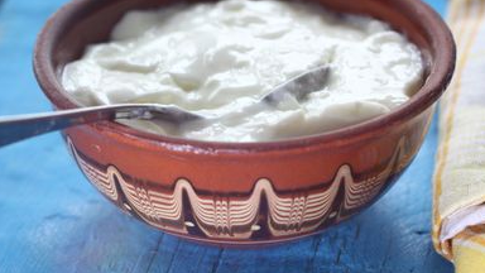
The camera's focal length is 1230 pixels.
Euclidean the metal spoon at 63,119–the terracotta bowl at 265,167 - 6.8 cm
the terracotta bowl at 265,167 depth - 39.9 cm
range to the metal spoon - 40.1 cm
